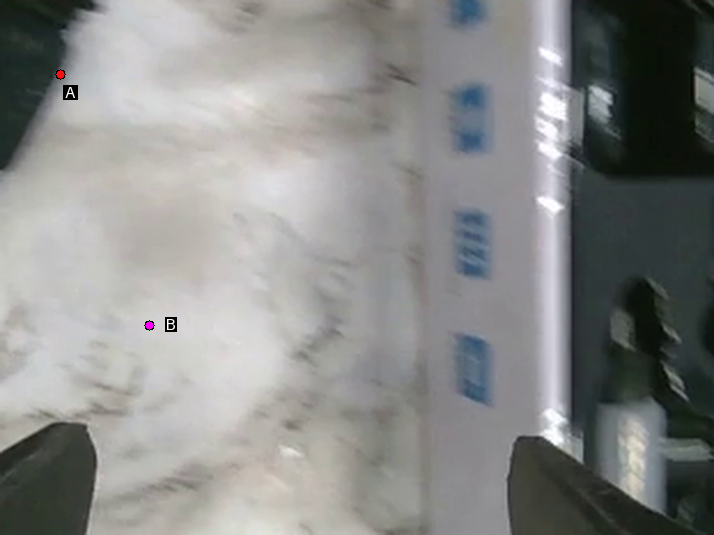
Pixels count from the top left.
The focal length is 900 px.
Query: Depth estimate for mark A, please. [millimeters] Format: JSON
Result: {"result_mm": 202}
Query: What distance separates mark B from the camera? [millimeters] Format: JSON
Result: {"result_mm": 220}
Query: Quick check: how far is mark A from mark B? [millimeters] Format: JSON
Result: {"result_mm": 62}
